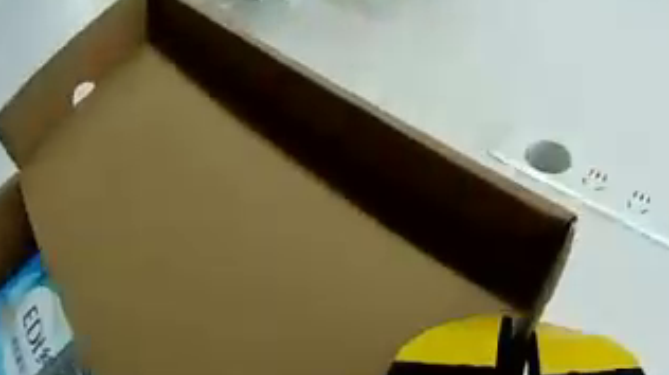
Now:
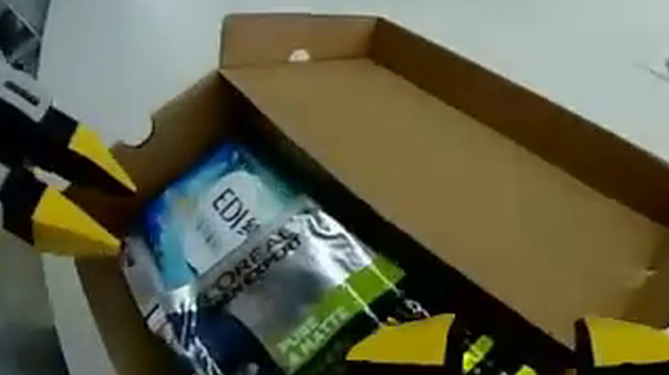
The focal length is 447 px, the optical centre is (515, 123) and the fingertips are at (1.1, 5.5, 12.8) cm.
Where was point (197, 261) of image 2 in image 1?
out of view
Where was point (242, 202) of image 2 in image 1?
[42, 325]
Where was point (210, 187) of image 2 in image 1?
[24, 299]
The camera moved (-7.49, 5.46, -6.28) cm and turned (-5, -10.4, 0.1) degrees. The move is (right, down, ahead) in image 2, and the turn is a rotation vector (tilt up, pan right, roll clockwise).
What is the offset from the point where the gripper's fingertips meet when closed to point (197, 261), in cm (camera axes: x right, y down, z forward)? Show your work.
Match in image 1: out of view, so can't triangulate
Depth by eye ≈ 21.2 cm
Right of the camera ≈ -19.4 cm
Down from the camera ≈ 8.4 cm
From the fingertips = (right, down, depth) − fingertips = (-19.4, 8.4, 21.2) − (1.1, 5.5, 12.8) = (-20.5, 2.9, 8.4) cm
Is that point where the fingertips would close? no
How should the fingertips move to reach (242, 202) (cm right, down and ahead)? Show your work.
Match in image 1: (42, 325)
Lens distortion: too large to triangulate
Depth by eye ≈ 24.1 cm
Right of the camera ≈ -17.3 cm
Down from the camera ≈ 5.0 cm
From the fingertips = (right, down, depth) − fingertips = (-17.3, 5.0, 24.1) − (1.1, 5.5, 12.8) = (-18.4, -0.5, 11.3) cm
Is that point where the fingertips would close? no
